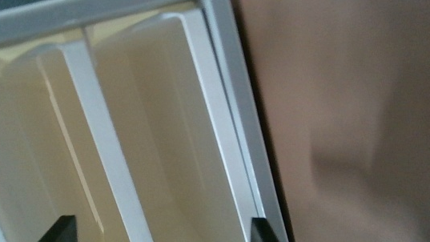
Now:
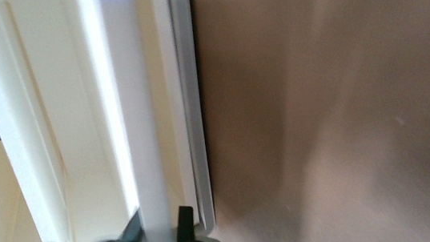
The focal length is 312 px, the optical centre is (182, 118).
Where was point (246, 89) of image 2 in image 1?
[369, 168]
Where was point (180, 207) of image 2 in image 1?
on the gripper
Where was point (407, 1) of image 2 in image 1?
out of view
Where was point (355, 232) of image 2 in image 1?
out of view
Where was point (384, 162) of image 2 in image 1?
out of view
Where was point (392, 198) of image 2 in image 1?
out of view
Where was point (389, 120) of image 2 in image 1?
out of view
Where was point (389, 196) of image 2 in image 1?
out of view
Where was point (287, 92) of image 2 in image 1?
out of view
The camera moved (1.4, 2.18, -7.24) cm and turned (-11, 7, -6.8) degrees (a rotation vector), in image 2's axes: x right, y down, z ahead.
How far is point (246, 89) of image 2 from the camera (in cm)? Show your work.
Same point in image 1: (369, 168)
Lens distortion: small
Corrected for the turn = (369, 168) rotated by (11, -7, 6.8) degrees = (315, 124)
Shift in x = 315 - 246 = 69 px
Pixels from centre = 315 - 182 = 133 px
Depth = (focal length * move right - pixels from centre * move ahead) / shift = (312 * 1.4 - 133 * (-7.24)) / 69 = (436.8 - (-962.92)) / 69 = 1399.72 / 69 = 20.3 cm
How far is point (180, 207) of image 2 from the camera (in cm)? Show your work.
Same point in image 1: it moves with the camera, so can't triangulate
Estimated depth: about 15.7 cm
